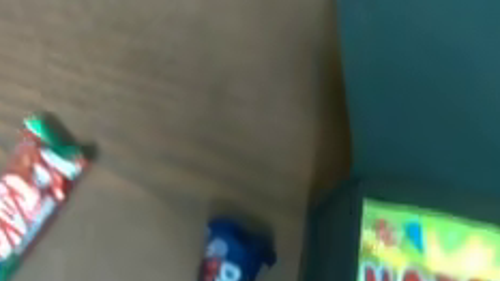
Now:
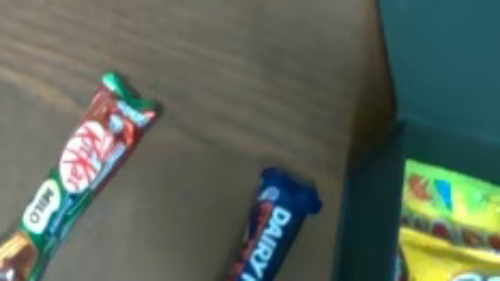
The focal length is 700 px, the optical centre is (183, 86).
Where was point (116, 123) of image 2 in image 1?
[43, 176]
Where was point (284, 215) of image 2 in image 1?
[233, 273]
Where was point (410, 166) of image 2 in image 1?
[373, 211]
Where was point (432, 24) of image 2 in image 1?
[400, 35]
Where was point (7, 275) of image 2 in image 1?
out of view
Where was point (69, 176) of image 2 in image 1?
out of view
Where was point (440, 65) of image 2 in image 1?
[406, 90]
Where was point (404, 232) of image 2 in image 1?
out of view
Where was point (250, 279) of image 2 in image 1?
out of view
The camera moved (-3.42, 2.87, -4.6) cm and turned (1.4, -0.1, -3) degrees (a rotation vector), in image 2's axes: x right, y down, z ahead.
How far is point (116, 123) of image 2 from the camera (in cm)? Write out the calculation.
Same point in image 1: (43, 176)
Lens distortion: small
Without the rotation = (43, 176) rotated by (-1.4, 0.1, 3) degrees = (39, 186)
Shift in x = 39 - 116 = -77 px
Pixels from centre = 39 - 183 = -144 px
Depth = (focal length * move right - pixels from centre * move ahead) / shift = (700 * (-3.42) - (-144) * (-4.6)) / (-77) = (-2394 - 662.4) / (-77) = -3056.4 / (-77) = 39.7 cm
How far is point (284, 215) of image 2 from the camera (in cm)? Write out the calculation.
Same point in image 1: (233, 273)
Lens distortion: small
Without the rotation = (233, 273) rotated by (-1.4, 0.1, 3) degrees = (224, 294)
Shift in y = 294 - 215 = 79 px
Pixels from centre = 294 - 86 = 208 px
Depth = (focal length * move down - pixels from centre * move ahead) / shift = (700 * 2.87 - 208 * (-4.6)) / 79 = (2009 - (-956.8)) / 79 = 2965.8 / 79 = 37.5 cm
